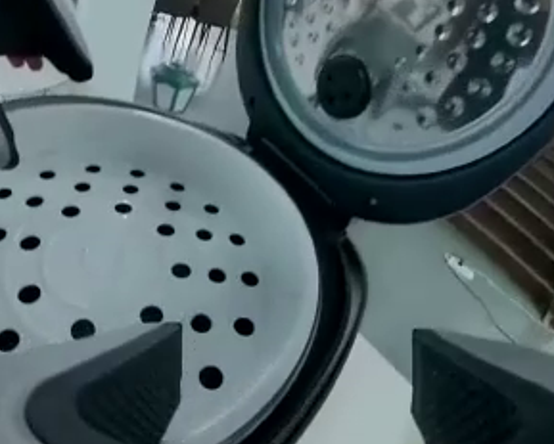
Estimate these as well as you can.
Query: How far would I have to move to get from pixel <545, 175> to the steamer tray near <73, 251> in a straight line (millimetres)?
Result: 3279 millimetres
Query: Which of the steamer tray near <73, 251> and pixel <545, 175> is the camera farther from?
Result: pixel <545, 175>
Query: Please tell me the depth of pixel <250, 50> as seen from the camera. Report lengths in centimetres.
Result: 22.7 centimetres
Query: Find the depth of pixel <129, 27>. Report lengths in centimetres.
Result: 88.1 centimetres
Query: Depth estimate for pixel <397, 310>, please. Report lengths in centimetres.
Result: 123.0 centimetres
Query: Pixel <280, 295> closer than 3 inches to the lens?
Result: no
